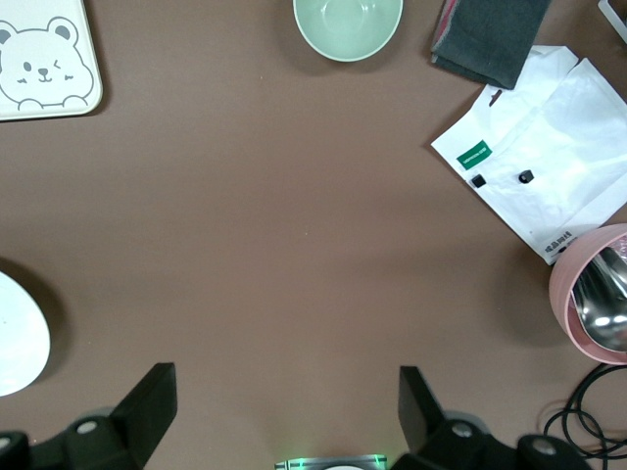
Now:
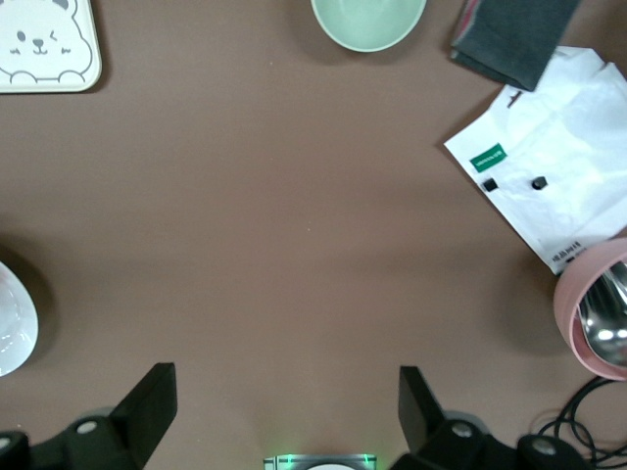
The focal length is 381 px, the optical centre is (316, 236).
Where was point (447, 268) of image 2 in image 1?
[442, 265]
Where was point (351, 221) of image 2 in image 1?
[346, 224]
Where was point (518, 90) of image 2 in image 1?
[498, 89]
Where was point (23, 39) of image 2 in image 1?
[29, 69]
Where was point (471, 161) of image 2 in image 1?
[458, 159]
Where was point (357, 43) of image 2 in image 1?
[341, 54]
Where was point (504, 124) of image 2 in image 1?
[486, 122]
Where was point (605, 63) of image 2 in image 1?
[580, 59]
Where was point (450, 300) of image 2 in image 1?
[448, 295]
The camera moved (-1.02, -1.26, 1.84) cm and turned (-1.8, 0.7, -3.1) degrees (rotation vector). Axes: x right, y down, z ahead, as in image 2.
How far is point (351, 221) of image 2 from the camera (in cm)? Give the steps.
In image 1: (346, 224)
Lens distortion: small
With the camera's turn undone = (346, 224) rotated by (1.8, -0.7, 3.1) degrees = (342, 214)
Disparity in x = 342 − 351 = -9 px, too small to triangulate
Depth ≈ 51.8 cm
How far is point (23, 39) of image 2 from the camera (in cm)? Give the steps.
In image 1: (29, 69)
Lens distortion: small
With the camera's turn undone = (29, 69) rotated by (1.8, -0.7, 3.1) degrees = (27, 37)
Disparity in x = 27 − 23 = 4 px, too small to triangulate
Depth ≈ 42.7 cm
